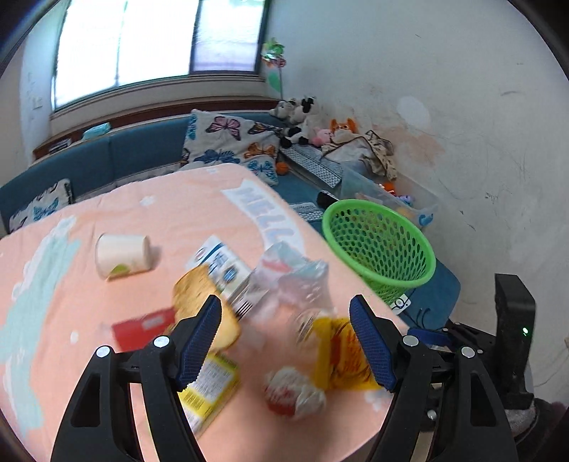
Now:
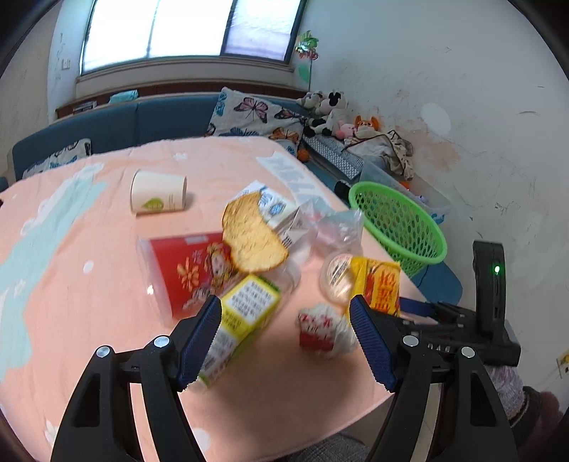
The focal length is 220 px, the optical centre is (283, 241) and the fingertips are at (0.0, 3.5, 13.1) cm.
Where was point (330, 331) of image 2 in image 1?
[292, 401]
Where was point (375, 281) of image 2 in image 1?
[342, 341]
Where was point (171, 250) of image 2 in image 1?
[131, 334]
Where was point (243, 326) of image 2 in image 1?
[205, 405]
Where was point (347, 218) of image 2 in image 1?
[308, 274]
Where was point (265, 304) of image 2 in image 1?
[224, 382]
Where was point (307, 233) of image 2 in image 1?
[268, 292]
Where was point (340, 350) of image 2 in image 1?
[306, 414]
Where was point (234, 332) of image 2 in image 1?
[197, 411]
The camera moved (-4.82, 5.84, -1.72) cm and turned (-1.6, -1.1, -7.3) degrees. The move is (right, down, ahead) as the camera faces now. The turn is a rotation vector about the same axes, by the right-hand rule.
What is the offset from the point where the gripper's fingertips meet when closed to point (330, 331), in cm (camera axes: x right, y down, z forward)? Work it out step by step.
Same point in image 1: (292, 401)
Lens distortion: too large to triangulate
Estimated depth ≈ 17.6 cm
Right of the camera ≈ 4.1 cm
Down from the camera ≈ 7.8 cm
Offset = (right, down, depth) − fingertips = (4.1, 7.8, 17.6) − (0.0, 3.5, 13.1) = (4.1, 4.3, 4.5) cm
Would the fingertips close on that exact spot? no
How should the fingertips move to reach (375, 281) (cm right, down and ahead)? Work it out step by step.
Same point in image 1: (342, 341)
Lens distortion: too large to triangulate
Estimated depth ≈ 21.7 cm
Right of the camera ≈ 9.8 cm
Down from the camera ≈ 4.3 cm
Offset = (right, down, depth) − fingertips = (9.8, 4.3, 21.7) − (0.0, 3.5, 13.1) = (9.8, 0.8, 8.6) cm
Would the fingertips close on that exact spot? no
